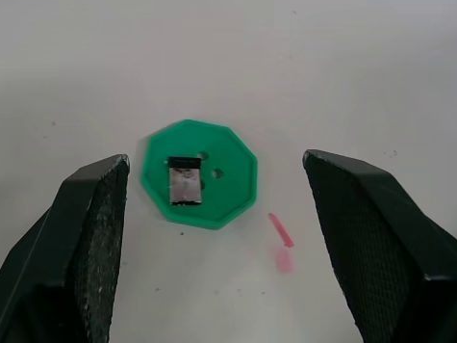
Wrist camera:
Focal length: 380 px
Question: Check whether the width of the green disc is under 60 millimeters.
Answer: Yes

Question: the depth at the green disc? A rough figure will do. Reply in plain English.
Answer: About 151 millimeters.

